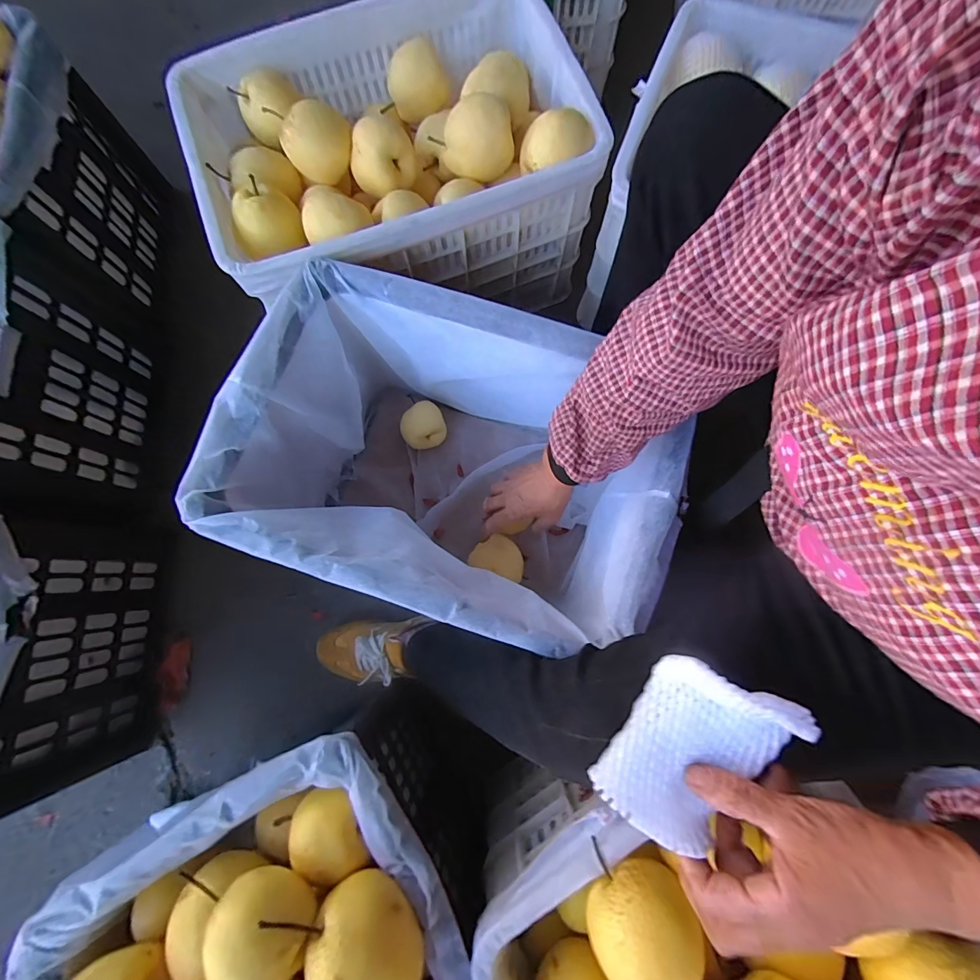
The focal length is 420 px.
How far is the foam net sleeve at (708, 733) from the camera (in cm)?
25.4
